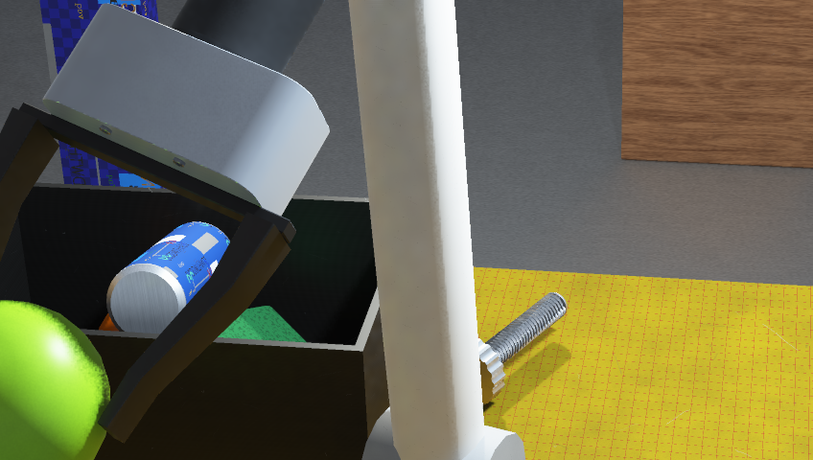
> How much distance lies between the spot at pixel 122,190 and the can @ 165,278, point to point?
About 0.17 m
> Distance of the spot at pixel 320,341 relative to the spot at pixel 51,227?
About 0.21 m
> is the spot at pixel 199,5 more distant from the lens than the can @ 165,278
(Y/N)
N
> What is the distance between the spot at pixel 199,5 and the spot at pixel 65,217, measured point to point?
About 0.69 m
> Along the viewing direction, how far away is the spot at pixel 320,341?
About 1.45 m
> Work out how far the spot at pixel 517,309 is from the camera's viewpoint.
About 1.49 m
